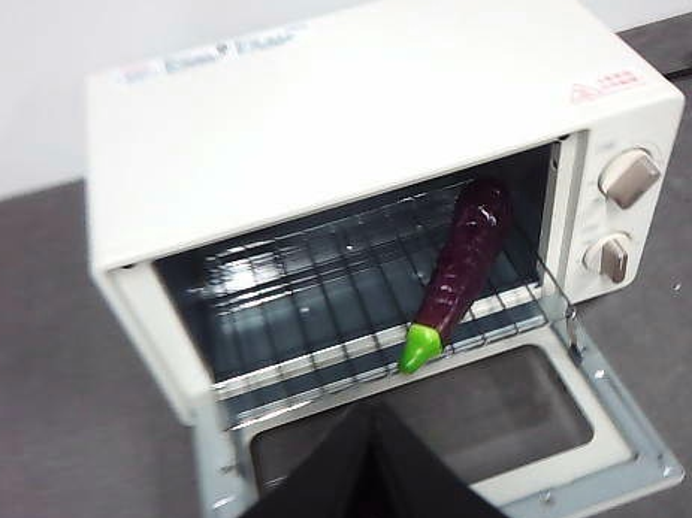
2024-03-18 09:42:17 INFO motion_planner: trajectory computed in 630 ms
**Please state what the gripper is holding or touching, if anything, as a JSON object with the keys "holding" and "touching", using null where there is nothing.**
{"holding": null, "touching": null}

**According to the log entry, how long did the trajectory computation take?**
630 ms

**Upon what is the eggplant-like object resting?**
The eggplant-like object is resting on the wire rack of the toaster oven.

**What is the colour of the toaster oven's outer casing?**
The outer casing of the toaster oven is white.

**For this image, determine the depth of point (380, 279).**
~57.4 cm

